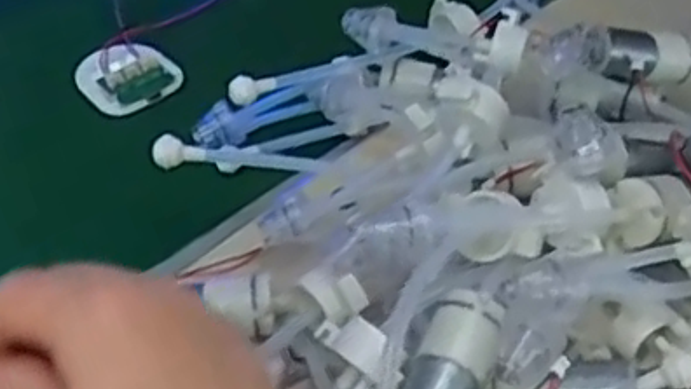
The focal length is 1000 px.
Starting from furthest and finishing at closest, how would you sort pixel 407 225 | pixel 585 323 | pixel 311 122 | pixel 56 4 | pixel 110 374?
pixel 56 4, pixel 311 122, pixel 585 323, pixel 407 225, pixel 110 374

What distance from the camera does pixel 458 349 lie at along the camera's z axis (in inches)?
14.11

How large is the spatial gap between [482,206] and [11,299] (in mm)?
168

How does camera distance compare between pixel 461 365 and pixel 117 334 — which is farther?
pixel 461 365

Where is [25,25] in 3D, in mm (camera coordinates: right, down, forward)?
(-203, -109, 667)

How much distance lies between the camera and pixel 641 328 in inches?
14.57

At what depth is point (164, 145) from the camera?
0.45 m

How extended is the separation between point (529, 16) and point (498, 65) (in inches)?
3.51

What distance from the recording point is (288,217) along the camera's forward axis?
44.7cm

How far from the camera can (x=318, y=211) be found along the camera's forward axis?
44.6 cm

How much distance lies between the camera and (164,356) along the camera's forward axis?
11.34 inches

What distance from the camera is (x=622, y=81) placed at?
469mm

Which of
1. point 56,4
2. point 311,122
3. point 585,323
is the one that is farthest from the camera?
point 56,4

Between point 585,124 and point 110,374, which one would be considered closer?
point 110,374

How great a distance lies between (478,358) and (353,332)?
48 millimetres

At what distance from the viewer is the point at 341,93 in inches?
19.99

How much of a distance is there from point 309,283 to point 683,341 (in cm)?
14.6

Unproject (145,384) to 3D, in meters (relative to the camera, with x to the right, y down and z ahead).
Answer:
(-0.053, 0.051, 0.285)

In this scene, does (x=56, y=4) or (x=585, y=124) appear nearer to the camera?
(x=585, y=124)

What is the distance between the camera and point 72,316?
11.60 inches

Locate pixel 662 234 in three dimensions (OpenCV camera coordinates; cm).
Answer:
(12.1, 1.6, 37.2)

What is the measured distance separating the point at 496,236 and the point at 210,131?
0.21 meters

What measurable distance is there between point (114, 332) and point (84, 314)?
0.034ft
